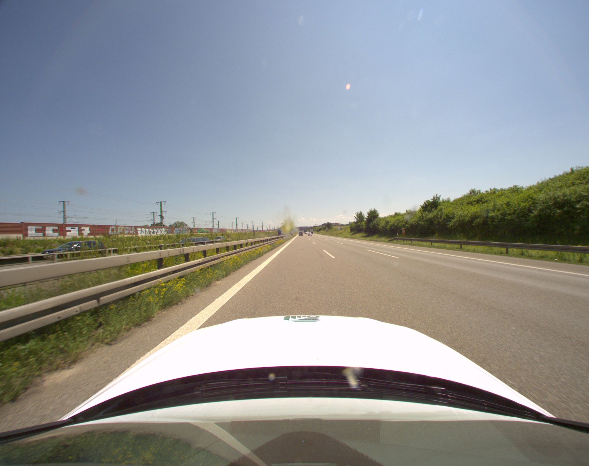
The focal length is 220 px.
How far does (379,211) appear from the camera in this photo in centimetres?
6372

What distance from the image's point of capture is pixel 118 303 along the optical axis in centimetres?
397

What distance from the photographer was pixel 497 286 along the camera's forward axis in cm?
592

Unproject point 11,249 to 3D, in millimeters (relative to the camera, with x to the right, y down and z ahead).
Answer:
(-33140, 2039, 25418)

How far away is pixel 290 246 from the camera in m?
23.7

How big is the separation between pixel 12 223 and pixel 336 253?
4245cm

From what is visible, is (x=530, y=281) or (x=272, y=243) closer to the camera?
(x=530, y=281)

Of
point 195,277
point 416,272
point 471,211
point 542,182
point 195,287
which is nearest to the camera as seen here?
point 195,287

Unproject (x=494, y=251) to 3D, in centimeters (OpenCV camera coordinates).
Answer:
(1275, 131, 1437)

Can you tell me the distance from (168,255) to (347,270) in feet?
20.1

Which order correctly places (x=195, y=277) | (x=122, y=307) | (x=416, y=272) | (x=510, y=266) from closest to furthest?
(x=122, y=307)
(x=195, y=277)
(x=416, y=272)
(x=510, y=266)

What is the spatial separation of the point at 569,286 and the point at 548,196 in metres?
19.3

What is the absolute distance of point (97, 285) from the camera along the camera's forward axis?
165 inches

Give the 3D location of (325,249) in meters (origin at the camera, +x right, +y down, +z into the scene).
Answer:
(2.40, 1.56, 19.31)

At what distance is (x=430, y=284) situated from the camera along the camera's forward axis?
6.22 meters

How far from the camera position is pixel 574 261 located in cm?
1014

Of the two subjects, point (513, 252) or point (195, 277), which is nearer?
point (195, 277)

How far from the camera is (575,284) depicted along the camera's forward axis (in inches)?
241

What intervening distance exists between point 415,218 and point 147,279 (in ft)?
140

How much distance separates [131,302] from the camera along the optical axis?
379 cm

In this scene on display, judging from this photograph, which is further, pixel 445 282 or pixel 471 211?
pixel 471 211

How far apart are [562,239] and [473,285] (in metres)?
21.0

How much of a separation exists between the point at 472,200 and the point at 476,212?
8128 millimetres
